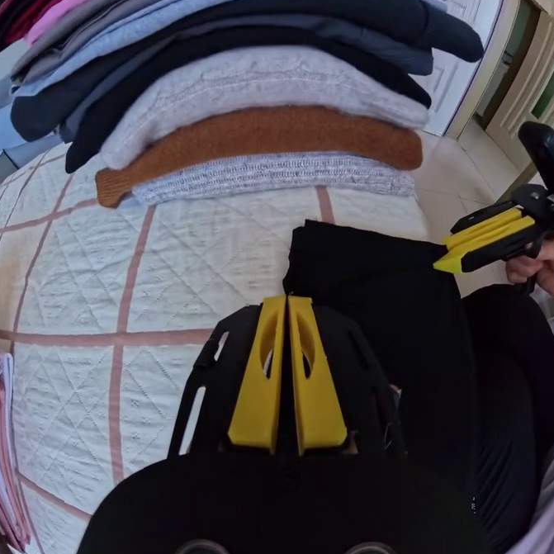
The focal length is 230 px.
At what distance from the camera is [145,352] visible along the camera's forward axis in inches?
6.51

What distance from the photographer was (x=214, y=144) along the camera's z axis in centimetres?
18.3

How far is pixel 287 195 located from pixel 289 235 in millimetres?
53

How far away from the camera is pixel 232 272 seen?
19.8cm

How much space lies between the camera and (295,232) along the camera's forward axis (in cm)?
21.1

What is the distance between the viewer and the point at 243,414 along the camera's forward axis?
63 millimetres

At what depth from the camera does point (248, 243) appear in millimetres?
211

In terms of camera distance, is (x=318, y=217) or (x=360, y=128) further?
(x=318, y=217)

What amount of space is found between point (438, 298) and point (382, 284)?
0.207 ft

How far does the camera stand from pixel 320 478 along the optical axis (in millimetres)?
41

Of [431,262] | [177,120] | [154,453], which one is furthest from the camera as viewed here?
[431,262]

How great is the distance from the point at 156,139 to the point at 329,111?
0.494 ft

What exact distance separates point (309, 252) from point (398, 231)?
0.339 ft

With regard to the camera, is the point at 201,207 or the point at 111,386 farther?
the point at 201,207

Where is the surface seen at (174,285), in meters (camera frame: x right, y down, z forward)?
(-0.090, 0.006, 0.193)

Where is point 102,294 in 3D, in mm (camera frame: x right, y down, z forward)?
(-171, 13, 190)

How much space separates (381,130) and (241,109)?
0.122 m

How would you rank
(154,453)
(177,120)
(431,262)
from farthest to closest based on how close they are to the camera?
(431,262), (177,120), (154,453)

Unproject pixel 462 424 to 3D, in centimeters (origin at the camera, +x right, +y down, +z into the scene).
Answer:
(16.7, 12.6, 13.7)

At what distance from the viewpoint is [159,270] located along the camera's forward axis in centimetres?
20.1

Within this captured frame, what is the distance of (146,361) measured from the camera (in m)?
0.163

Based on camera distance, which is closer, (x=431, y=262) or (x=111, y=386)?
(x=111, y=386)

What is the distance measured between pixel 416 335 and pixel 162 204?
0.953ft
